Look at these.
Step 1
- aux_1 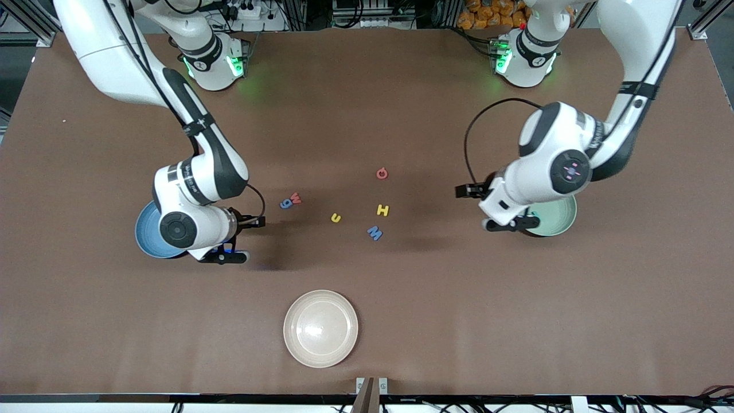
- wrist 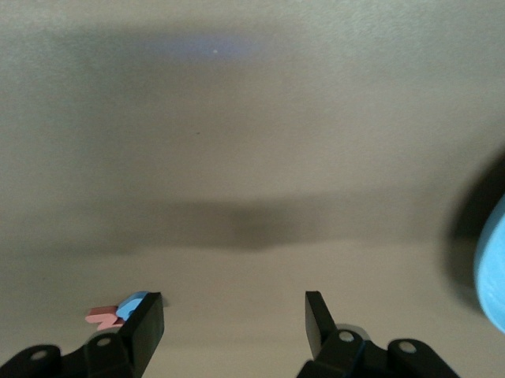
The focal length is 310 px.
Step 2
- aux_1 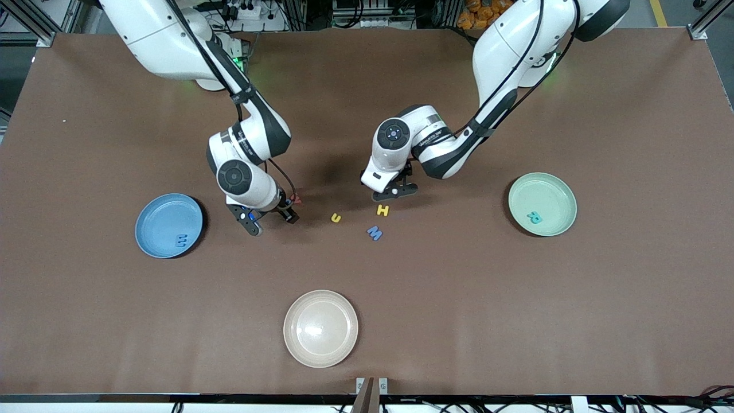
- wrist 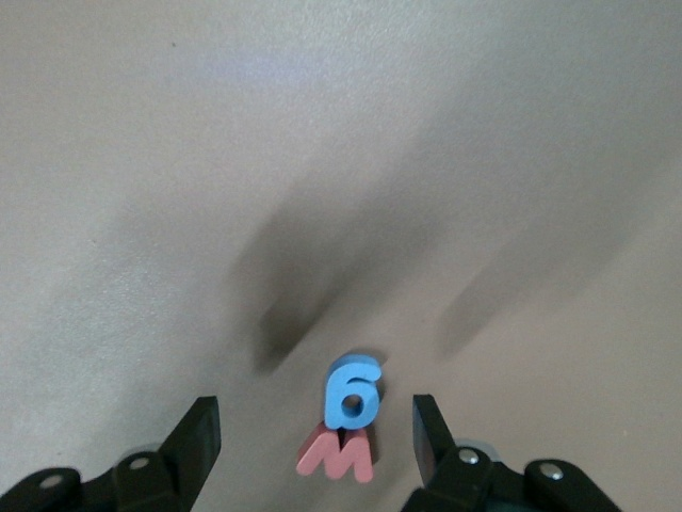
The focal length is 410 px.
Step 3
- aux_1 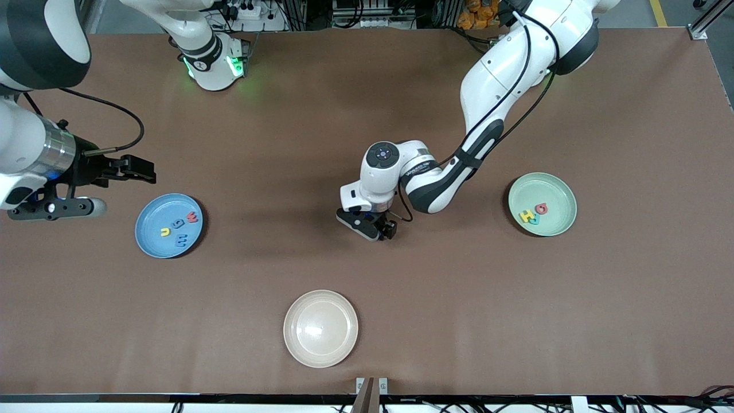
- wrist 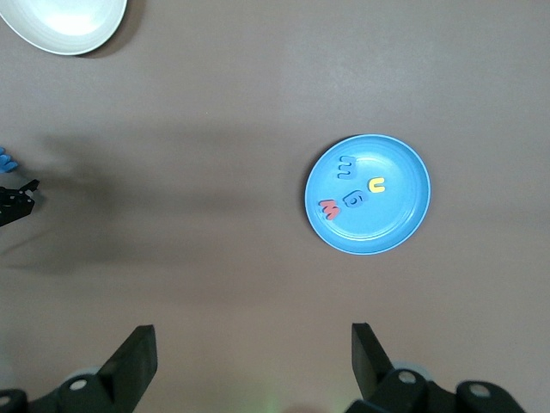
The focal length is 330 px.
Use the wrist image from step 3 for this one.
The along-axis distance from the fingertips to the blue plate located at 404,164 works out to 37.4 centimetres.
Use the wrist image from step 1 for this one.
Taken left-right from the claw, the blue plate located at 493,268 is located 18.4 centimetres to the right.
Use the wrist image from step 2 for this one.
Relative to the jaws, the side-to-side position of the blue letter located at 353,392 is 1.5 centimetres to the right.
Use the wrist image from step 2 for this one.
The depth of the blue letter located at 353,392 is 17.7 centimetres.
